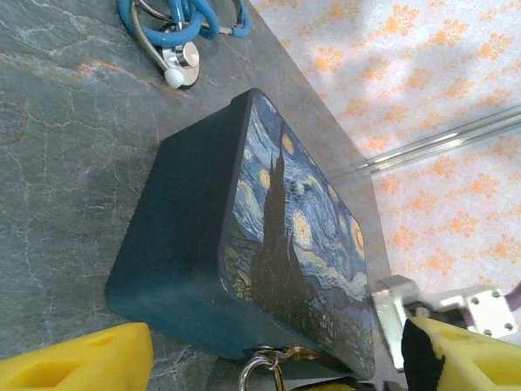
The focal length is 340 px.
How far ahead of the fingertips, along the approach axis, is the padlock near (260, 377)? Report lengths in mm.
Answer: 100 mm.
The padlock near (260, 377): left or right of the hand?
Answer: Left.
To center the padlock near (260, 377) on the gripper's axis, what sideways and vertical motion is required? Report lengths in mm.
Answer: Left by 13 mm, down by 144 mm.
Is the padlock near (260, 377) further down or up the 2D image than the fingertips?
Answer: Down.
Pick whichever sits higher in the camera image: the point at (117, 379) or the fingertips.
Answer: The fingertips.
